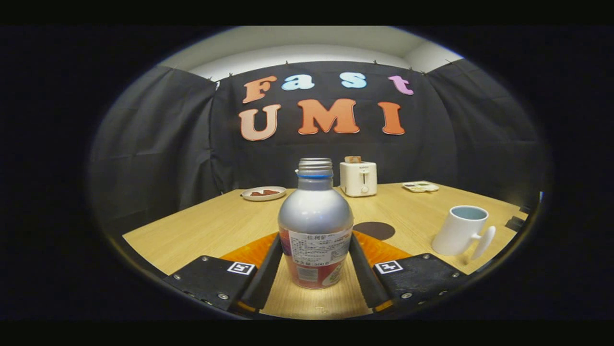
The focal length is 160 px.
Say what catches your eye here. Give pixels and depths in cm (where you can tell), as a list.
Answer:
- plate [263, 193]
- wooden table [211, 226]
- white cup [459, 231]
- silver bottle [315, 216]: 10.9 cm
- small tray [420, 187]
- dark round coaster [375, 230]

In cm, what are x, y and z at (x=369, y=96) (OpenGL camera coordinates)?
(41.1, 66.6, -90.2)

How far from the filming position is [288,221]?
11.5cm

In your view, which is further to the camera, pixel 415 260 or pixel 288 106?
pixel 288 106

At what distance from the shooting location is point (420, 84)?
795 millimetres

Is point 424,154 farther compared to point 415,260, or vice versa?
point 424,154

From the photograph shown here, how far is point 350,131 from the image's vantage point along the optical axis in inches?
37.86

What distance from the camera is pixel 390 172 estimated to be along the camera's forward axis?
997 mm

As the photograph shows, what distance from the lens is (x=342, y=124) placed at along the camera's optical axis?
3.125 ft

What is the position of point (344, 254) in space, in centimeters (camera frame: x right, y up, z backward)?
(3.0, -7.7, -12.4)

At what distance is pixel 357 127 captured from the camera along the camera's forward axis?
3.123ft

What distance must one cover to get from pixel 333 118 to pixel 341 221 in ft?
3.198

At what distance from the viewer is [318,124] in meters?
0.959

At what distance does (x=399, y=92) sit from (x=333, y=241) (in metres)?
1.284

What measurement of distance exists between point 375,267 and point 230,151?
1.172 meters

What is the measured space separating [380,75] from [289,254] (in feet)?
4.422

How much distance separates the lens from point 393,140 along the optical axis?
951mm
